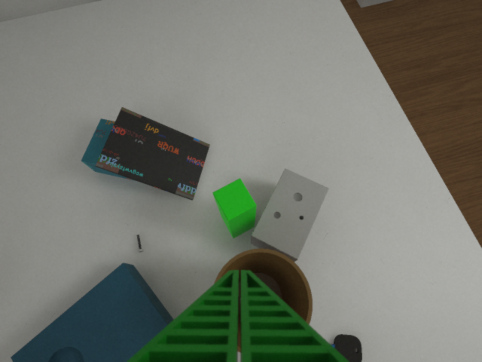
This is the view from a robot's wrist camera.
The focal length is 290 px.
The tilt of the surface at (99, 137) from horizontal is 0 deg.
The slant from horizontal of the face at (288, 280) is 82 deg.
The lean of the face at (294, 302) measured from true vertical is 8 deg.
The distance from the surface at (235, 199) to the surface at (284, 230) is 6 cm.
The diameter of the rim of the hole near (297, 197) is 1 cm.
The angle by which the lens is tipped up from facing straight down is 21 deg.
